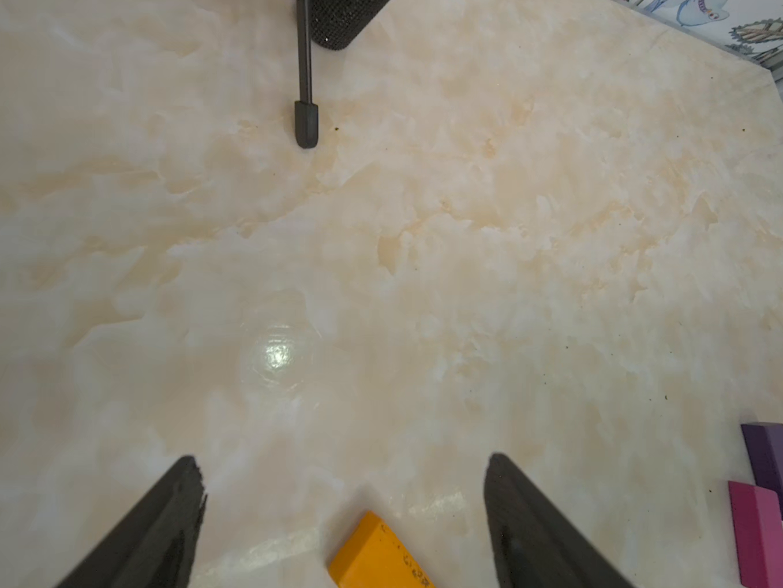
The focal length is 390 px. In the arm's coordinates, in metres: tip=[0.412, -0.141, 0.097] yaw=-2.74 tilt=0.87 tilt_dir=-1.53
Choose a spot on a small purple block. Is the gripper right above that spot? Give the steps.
Small purple block: pixel (764, 436)
Spot straight below the gripper: (272, 445)
Offset right in the picture ≈ 0.369 m
Offset up in the picture ≈ -0.009 m, after correcting for the viewing angle (in raw pixels, the point is above the landing spot)
Picture right, in the arm's axes = (cos(yaw), sin(yaw)) = (cos(-2.74), sin(-2.74)) = (-0.920, -0.391)
Picture up, in the arm's axes = (-sin(yaw), cos(yaw)) = (0.391, -0.920)
Move = offset right × picture right + offset up × picture up = 0.369 × (-0.920, -0.391) + (-0.009) × (0.391, -0.920) = (-0.343, -0.136) m
New position = tip + move = (0.412, -0.141) + (-0.343, -0.136) = (0.069, -0.277) m
Distance to move = √((-0.343)² + (-0.136)²) = 0.369 m
Lined up (within 0.02 m)? 0.369 ≥ 0.02, so no
